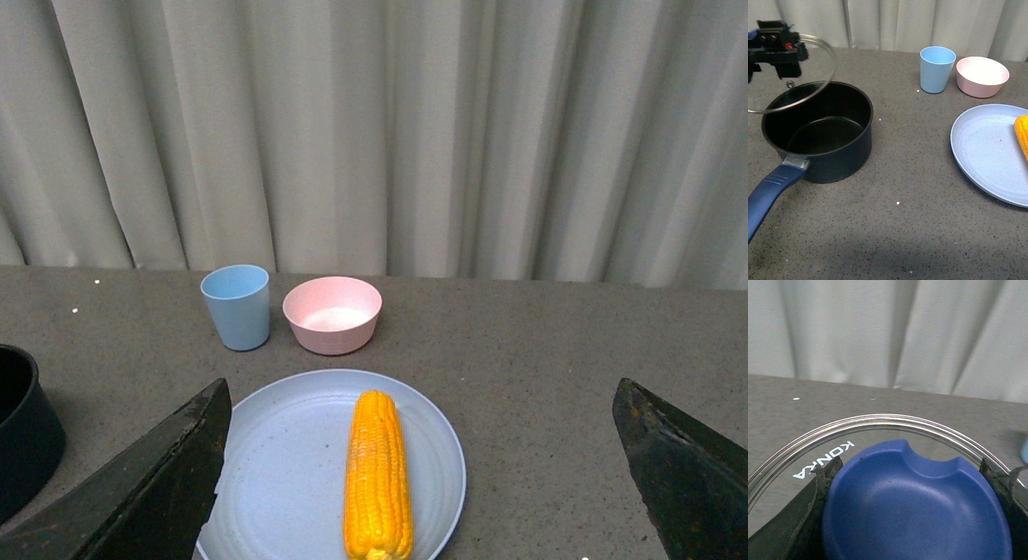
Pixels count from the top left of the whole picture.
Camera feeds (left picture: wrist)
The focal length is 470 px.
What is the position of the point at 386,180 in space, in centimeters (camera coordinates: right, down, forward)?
(1.7, -14.9, 65.6)

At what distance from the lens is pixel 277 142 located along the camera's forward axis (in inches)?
24.61

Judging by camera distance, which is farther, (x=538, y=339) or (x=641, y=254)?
(x=641, y=254)

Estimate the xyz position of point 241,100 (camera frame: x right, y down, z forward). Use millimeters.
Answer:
(-167, -234, 581)

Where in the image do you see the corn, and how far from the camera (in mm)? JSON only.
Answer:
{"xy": [376, 474], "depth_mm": 351}

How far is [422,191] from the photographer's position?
0.654 m

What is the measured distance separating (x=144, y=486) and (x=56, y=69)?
0.697 metres

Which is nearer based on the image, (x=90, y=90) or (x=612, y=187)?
(x=90, y=90)

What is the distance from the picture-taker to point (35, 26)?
0.550m

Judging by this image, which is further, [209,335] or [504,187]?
[504,187]

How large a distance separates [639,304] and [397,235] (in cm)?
35.4

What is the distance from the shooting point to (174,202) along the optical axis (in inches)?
27.12

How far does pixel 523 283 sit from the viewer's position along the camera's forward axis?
2.264 ft

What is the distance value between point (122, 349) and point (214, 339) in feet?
0.361

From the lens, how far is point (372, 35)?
551 millimetres

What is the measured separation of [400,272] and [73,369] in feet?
1.488

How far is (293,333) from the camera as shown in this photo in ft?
1.836

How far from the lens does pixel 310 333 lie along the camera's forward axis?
0.529 metres
